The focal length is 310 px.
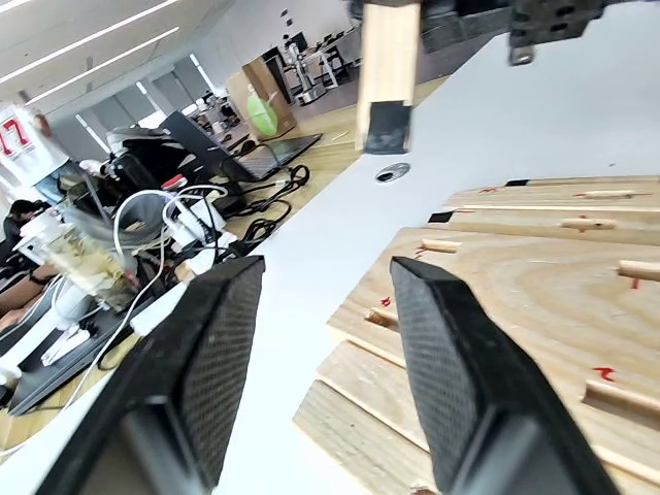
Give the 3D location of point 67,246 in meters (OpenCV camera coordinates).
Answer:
(-0.378, -0.012, 0.454)

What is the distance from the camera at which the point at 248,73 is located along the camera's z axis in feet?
3.71

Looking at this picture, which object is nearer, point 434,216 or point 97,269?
point 434,216

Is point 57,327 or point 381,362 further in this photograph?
point 57,327

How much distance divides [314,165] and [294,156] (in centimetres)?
15.7

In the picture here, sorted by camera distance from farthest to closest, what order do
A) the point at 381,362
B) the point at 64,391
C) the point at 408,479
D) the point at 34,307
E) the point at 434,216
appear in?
the point at 34,307 → the point at 64,391 → the point at 434,216 → the point at 381,362 → the point at 408,479

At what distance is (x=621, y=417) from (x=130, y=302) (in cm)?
58.9

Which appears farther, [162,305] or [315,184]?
[315,184]

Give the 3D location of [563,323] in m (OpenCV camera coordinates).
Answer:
(0.138, 0.040, 0.183)

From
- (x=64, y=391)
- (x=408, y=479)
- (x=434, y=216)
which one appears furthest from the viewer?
(x=64, y=391)

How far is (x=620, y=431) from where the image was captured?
135 millimetres

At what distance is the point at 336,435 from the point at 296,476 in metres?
0.05

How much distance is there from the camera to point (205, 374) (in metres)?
0.06

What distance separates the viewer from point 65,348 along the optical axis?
48.4 centimetres

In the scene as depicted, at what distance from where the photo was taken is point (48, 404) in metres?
0.43

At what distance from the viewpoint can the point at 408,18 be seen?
0.482ft

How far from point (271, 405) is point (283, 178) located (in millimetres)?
622

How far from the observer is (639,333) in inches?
6.33

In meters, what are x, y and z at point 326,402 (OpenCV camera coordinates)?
(-0.001, 0.102, 0.217)

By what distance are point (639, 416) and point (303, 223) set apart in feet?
1.43

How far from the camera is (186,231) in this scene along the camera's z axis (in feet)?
1.88

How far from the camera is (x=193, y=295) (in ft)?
0.23

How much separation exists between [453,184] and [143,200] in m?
0.55
